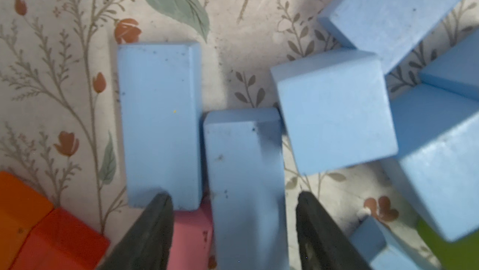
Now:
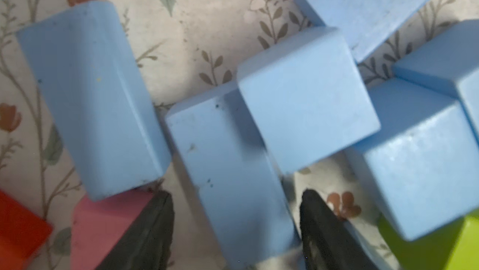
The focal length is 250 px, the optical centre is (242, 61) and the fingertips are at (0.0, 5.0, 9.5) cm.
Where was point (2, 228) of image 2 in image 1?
[69, 243]
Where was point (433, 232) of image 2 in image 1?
[474, 232]
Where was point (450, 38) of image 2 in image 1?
[475, 43]
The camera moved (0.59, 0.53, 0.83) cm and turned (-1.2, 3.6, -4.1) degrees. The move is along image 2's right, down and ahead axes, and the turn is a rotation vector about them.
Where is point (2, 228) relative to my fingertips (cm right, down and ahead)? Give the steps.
Match in image 1: (69, 243)
Lens distortion: small
Corrected for the turn = (69, 243) rotated by (1.2, -3.6, 4.1) degrees = (34, 230)
Disparity in x = 34 - 2 = 32 px
Pixels from centre = 34 - 242 = -208 px
Depth = (focal length * move right - pixels from centre * move ahead) / disparity = (250 * 0.59 - (-208) * 0.83) / 32 = (147.5 - (-172.64)) / 32 = 320.14 / 32 = 10.0 cm
Right of the camera ~ -9.6 cm
Down from the camera ~ 6.3 cm
From the fingertips = (right, down, depth) - fingertips = (-9.6, 6.3, 10.0) - (0.0, 5.0, 9.5) = (-9.6, 1.3, 0.5) cm
If I closed now, would that point be between the fingertips? no
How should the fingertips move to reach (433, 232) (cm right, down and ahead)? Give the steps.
Match in image 1: (474, 232)
Lens distortion: small
Corrected for the turn = (474, 232) rotated by (1.2, -3.6, 4.1) degrees = (432, 230)
Disparity in y = 230 - 232 = -2 px, too small to triangulate
Depth ~ 8.3 cm
Right of the camera ~ 6.5 cm
Down from the camera ~ 5.3 cm
From the fingertips = (right, down, depth) - fingertips = (6.5, 5.3, 8.3) - (0.0, 5.0, 9.5) = (6.5, 0.3, -1.2) cm
If I closed now, would that point be between the fingertips? no
